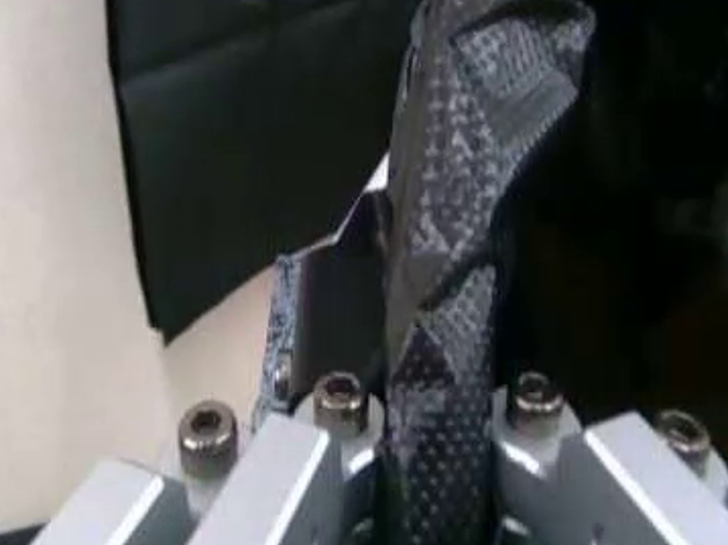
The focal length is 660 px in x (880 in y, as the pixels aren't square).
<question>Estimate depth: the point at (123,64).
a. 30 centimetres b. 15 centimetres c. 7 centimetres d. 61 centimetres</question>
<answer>a.</answer>
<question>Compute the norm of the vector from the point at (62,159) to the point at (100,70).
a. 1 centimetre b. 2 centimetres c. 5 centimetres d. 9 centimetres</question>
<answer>c.</answer>
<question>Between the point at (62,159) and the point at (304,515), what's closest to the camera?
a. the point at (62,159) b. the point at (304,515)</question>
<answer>b.</answer>
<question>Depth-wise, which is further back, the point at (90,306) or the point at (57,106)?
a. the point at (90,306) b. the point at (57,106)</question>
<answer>a.</answer>
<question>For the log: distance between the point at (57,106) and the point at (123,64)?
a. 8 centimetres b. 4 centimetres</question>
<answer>a.</answer>
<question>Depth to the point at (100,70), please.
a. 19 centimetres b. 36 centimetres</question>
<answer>b.</answer>
